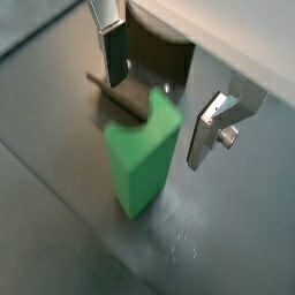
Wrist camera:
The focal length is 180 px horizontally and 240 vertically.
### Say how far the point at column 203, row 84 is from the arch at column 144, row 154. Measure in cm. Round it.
22 centimetres.

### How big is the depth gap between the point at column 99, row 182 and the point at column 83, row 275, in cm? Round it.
7 centimetres.

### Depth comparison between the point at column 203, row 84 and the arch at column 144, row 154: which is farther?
The point at column 203, row 84.

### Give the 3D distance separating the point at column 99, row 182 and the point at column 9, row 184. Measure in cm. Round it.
10 centimetres.

